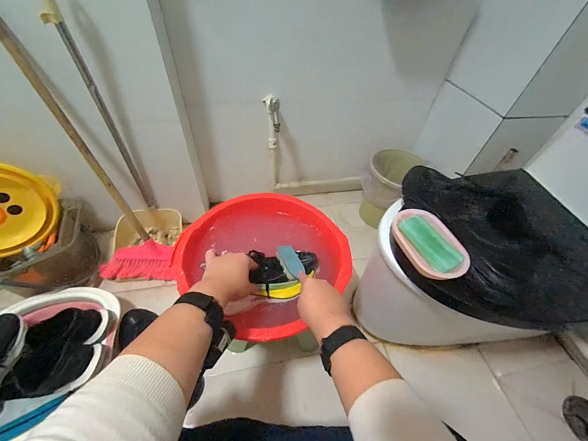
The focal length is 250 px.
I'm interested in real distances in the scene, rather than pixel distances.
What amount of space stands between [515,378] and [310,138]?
3.457 ft

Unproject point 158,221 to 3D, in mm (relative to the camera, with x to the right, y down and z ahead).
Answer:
(-530, 3, 998)

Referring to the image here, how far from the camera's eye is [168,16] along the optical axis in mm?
622

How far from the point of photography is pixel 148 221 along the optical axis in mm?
983

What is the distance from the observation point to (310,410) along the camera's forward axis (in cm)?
68.0

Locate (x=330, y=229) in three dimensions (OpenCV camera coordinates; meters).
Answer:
(0.089, 0.023, 0.630)

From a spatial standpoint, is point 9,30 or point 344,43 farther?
point 344,43

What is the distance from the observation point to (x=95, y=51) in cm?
57.4

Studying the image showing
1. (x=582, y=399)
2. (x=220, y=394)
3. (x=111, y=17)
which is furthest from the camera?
(x=582, y=399)

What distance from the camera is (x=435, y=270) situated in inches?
17.08

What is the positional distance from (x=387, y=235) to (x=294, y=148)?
0.627 metres

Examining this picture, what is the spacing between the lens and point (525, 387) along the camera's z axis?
30.30 inches

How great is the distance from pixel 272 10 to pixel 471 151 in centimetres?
76.4

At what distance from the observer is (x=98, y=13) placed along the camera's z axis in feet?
1.794

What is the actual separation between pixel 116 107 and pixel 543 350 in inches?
57.57

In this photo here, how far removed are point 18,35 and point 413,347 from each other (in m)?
1.240

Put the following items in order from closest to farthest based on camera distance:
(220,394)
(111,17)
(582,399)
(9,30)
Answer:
(9,30), (111,17), (220,394), (582,399)

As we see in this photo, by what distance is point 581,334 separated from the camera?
2.575 feet

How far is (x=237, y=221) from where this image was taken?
652mm

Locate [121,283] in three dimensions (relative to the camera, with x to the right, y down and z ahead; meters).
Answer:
(-0.589, 0.217, 0.872)

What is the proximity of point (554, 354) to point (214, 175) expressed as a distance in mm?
1347

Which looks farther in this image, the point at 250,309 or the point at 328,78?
the point at 328,78

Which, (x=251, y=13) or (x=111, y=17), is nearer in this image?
(x=111, y=17)
